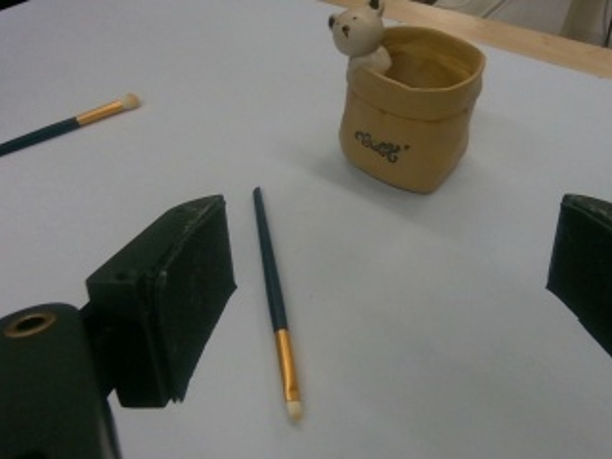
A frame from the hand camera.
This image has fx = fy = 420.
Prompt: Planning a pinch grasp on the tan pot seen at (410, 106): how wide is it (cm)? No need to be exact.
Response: 7 cm

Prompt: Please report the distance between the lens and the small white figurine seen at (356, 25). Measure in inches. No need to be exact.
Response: 8 in

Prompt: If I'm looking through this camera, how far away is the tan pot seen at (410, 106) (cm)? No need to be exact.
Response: 22 cm

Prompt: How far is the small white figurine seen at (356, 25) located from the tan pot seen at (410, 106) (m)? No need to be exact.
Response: 0.05 m

